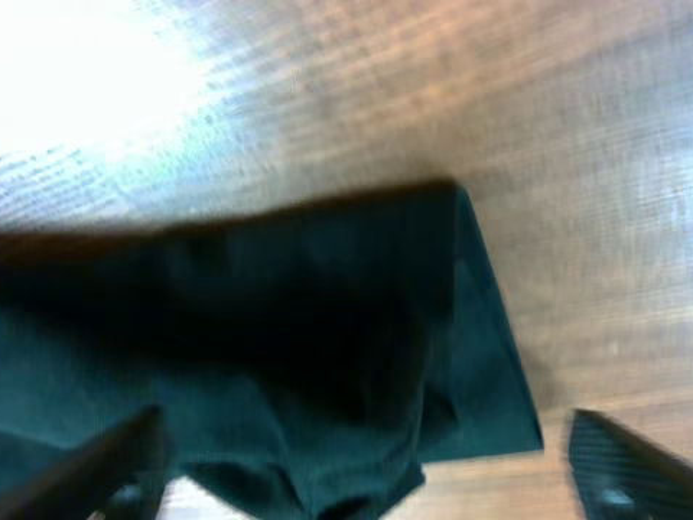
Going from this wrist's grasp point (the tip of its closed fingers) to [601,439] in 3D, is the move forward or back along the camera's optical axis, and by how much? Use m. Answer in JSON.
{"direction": "back", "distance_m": 0.017}

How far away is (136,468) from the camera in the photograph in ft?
0.268

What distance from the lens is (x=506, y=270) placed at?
14.0cm

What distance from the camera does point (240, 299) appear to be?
15.4cm

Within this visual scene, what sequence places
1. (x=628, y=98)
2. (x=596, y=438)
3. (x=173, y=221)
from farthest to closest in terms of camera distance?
(x=173, y=221), (x=628, y=98), (x=596, y=438)

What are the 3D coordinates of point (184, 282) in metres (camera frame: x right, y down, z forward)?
(-0.052, 0.007, 0.156)

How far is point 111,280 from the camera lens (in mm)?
163

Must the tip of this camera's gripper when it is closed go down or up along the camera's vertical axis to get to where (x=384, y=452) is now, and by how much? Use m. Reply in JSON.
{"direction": "down", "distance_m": 0.030}

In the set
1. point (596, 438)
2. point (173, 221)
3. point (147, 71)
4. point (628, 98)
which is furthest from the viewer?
point (173, 221)

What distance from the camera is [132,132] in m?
0.138

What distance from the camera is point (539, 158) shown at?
0.118m

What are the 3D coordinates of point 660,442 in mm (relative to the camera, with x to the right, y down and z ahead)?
(119, 69, 168)

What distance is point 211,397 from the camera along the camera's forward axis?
0.163m

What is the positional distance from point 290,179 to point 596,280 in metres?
0.096

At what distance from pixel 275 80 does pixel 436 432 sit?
0.129 metres

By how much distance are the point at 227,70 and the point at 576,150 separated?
92 mm

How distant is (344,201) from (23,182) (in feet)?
0.344

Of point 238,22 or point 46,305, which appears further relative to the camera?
point 46,305

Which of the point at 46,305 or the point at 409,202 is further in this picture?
the point at 46,305

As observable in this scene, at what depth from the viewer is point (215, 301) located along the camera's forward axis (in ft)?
0.512

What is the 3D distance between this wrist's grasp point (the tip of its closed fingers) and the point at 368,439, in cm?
6.3

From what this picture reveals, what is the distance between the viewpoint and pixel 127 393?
0.165 metres

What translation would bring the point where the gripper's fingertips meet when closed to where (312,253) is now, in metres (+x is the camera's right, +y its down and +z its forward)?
(-0.016, -0.037, 0.047)

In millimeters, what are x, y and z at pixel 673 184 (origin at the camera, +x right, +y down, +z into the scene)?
(85, -20, 115)

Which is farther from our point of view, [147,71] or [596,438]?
[147,71]

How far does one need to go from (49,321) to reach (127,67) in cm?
9.3
